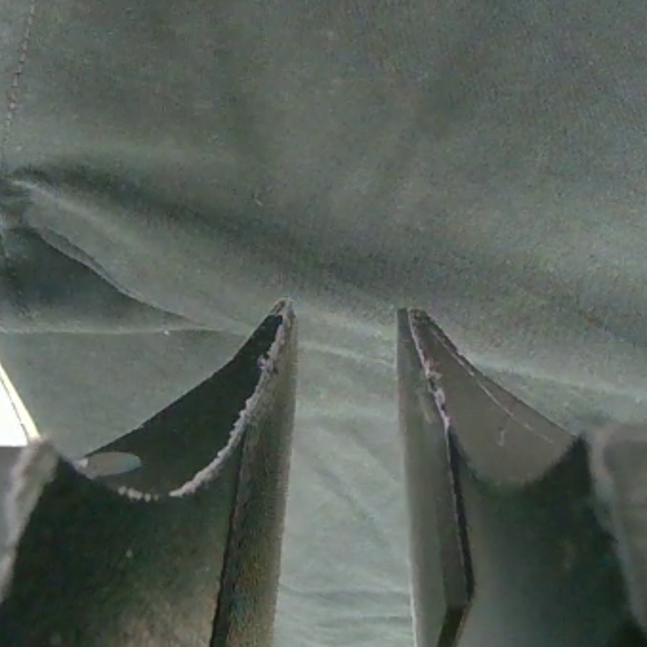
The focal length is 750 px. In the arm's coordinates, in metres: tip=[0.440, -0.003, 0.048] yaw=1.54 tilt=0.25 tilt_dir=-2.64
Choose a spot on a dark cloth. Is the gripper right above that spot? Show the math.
Dark cloth: pixel (386, 86)
Where the gripper would land: (367, 231)
Gap right in the picture ~ 0.003 m
Gap up in the picture ~ 0.036 m
Picture right, in the arm's axes = (cos(yaw), sin(yaw)) = (cos(1.54), sin(1.54)) = (0.031, 1.000)
Picture up, in the arm's axes = (-sin(yaw), cos(yaw)) = (-1.000, 0.031)
Move = gap right * picture right + gap up * picture up = 0.003 * (0.031, 1.000) + 0.036 * (-1.000, 0.031) = (-0.036, 0.004) m
New position = tip + move = (0.440, -0.003) + (-0.036, 0.004) = (0.404, 0.001) m
Length of the move = sqrt((-0.036)**2 + 0.004**2) = 0.036 m
Lined up (within 0.02 m)? 0.036 >= 0.02, so no
